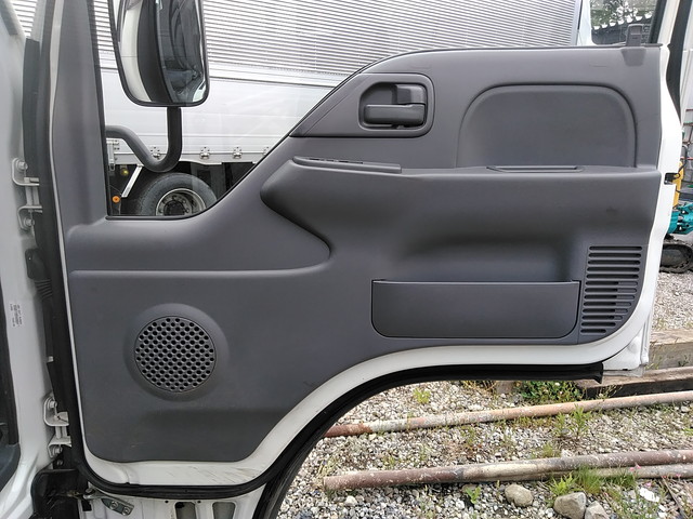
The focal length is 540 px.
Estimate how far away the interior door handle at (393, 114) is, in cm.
93.9
